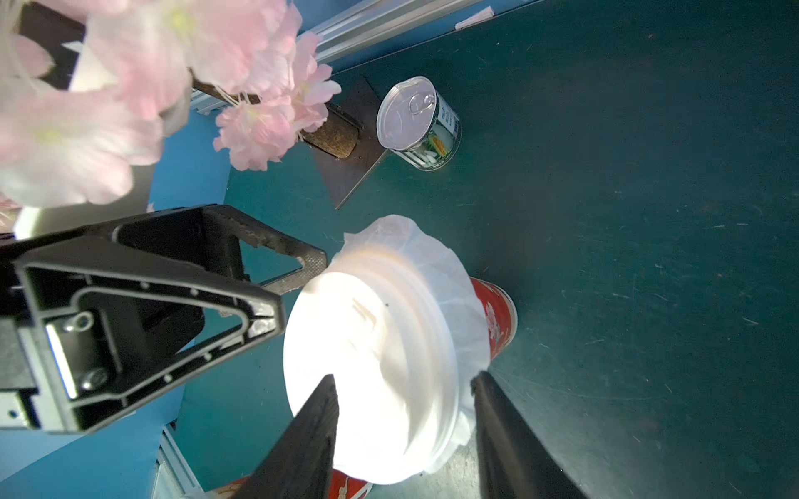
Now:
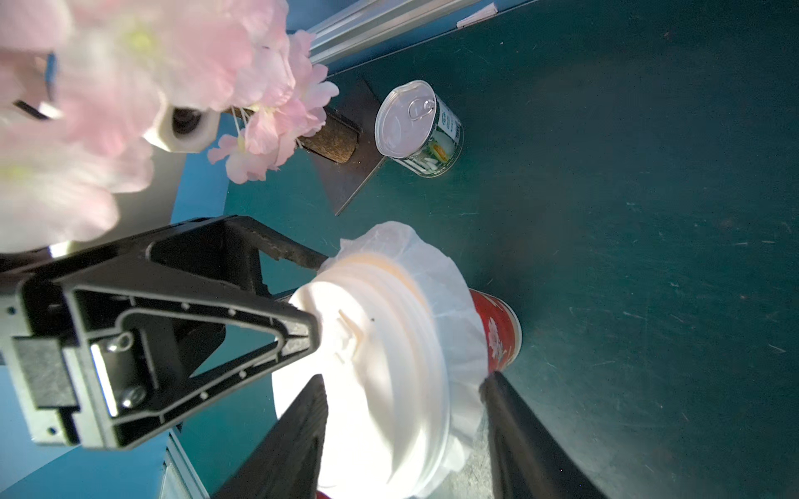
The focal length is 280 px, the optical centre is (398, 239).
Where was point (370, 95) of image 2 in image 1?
[371, 93]
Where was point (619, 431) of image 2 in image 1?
[608, 405]
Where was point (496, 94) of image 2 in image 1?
[492, 91]
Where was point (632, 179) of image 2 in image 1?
[620, 169]
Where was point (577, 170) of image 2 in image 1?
[569, 161]
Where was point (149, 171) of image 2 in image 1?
moved
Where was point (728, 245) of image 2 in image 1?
[706, 228]
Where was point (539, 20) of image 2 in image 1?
[533, 22]
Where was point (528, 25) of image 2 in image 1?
[523, 27]
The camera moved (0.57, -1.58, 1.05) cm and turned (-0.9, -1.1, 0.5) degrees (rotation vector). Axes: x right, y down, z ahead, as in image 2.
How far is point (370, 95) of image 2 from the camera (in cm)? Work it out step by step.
Same point in image 1: (371, 93)
Lens distortion: small, but non-square pixels can throw off triangulation
Depth by eye: about 41.1 cm
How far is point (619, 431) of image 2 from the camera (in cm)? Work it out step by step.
Same point in image 1: (608, 405)
Lens distortion: small, but non-square pixels can throw off triangulation
Depth by eye: about 20.0 cm
